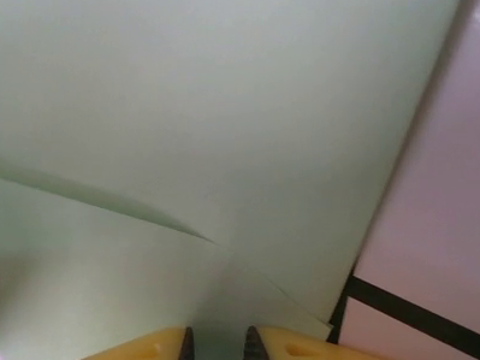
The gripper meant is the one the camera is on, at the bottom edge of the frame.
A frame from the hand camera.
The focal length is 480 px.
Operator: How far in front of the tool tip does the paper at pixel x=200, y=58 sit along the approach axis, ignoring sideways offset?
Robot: About 0.015 m
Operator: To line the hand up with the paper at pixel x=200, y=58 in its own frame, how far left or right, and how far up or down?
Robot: 0.005 m to the left; 0.054 m up
